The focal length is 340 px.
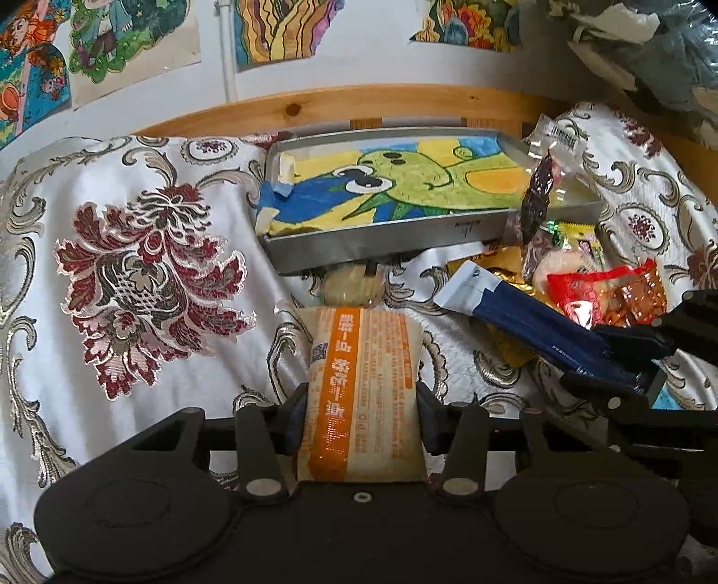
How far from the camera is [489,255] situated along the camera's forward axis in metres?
0.253

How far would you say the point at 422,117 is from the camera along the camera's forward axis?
45.1 cm

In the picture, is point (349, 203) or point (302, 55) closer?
point (349, 203)

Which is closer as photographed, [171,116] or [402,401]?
[402,401]

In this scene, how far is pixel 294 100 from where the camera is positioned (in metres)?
0.401

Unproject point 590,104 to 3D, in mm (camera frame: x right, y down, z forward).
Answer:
(372, -335, 377)

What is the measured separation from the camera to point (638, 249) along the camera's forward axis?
10.87 inches

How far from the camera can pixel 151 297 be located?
7.76 inches

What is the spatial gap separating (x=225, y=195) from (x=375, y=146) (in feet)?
0.856

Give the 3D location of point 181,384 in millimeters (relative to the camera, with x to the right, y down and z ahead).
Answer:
(-106, 44, 173)

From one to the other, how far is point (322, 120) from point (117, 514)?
0.493 m

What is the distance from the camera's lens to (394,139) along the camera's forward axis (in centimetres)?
44.3

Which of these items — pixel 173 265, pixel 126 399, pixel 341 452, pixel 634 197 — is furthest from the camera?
pixel 634 197

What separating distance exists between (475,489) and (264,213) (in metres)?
0.251

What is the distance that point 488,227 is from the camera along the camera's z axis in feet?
0.903

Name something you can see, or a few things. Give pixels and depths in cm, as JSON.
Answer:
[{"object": "grey metal tray", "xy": [385, 234], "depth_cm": 26.2}, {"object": "orange-and-cream snack pack", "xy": [366, 359], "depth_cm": 15.0}, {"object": "white brocade cloth", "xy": [148, 269], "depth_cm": 20.5}, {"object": "wooden rail", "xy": [340, 105], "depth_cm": 41.9}]

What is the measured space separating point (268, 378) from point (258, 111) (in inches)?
15.20

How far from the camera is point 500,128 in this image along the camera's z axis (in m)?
0.478
